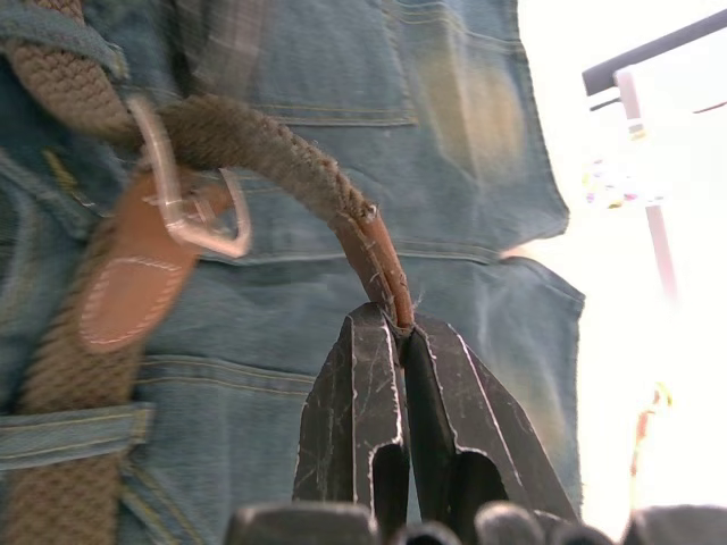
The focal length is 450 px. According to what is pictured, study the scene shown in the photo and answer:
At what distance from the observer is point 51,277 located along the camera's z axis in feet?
0.471

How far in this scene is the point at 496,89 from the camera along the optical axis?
15.49 inches

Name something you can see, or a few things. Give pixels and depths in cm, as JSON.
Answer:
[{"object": "belt", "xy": [370, 254], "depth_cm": 9.2}]

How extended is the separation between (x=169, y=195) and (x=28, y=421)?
84 mm

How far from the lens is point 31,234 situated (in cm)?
14.2

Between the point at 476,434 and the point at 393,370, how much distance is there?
1.6 centimetres

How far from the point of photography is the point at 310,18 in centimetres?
25.4

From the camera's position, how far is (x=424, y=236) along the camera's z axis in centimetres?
28.5

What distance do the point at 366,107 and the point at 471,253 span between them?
0.119m

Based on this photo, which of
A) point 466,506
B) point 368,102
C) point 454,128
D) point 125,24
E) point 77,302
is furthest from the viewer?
point 454,128

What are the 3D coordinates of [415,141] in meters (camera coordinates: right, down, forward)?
(0.036, -0.087, 0.300)

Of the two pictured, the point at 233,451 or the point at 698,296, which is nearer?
the point at 233,451

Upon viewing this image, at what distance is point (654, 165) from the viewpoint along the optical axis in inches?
18.31

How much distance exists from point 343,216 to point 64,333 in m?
0.103

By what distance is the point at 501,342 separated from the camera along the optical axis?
13.49 inches

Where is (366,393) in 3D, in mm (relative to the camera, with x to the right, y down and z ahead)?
(1, 18, 67)

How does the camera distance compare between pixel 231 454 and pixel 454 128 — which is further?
pixel 454 128

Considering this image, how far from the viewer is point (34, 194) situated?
0.143 metres
